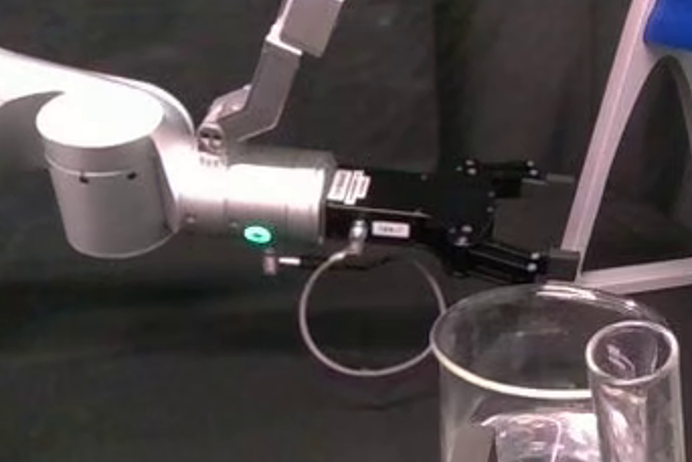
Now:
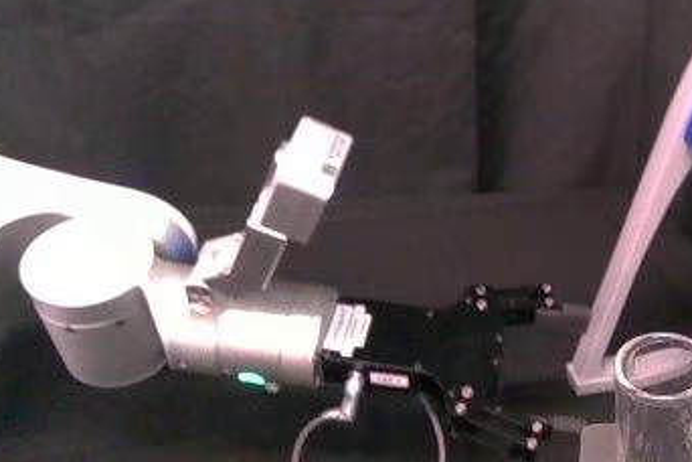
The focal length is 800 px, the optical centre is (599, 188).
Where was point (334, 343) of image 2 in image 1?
[337, 196]
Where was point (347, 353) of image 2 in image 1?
[350, 202]
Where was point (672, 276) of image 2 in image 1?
[640, 232]
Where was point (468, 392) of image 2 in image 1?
[468, 229]
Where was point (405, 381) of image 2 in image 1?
[406, 230]
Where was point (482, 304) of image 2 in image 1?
[472, 171]
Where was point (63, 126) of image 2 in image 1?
hidden
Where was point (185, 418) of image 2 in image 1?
[176, 333]
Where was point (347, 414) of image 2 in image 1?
[354, 251]
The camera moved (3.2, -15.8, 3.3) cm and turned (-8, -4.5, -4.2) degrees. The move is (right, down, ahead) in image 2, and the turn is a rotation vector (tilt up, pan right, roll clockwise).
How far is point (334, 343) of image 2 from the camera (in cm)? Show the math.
Match in image 1: (337, 196)
Lens distortion: small
Without the rotation = (337, 196) rotated by (8, 4.5, 4.2) degrees = (407, 68)
Shift in y = 68 - 343 = -275 px
Pixels from centre = 68 - 188 = -120 px
Depth = (focal length * move down - pixels from centre * move ahead) / shift = (800 * (-15.8) - (-120) * 3.3) / (-275) = (-12640 - (-396)) / (-275) = -12244 / (-275) = 44.5 cm
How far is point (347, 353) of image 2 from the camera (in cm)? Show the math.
Match in image 1: (350, 202)
Lens distortion: small
Without the rotation = (350, 202) rotated by (8, 4.5, 4.2) degrees = (419, 75)
Shift in y = 75 - 353 = -278 px
Pixels from centre = 75 - 188 = -113 px
Depth = (focal length * move down - pixels from centre * move ahead) / shift = (800 * (-15.8) - (-113) * 3.3) / (-278) = (-12640 - (-372.9)) / (-278) = -12267.1 / (-278) = 44.1 cm
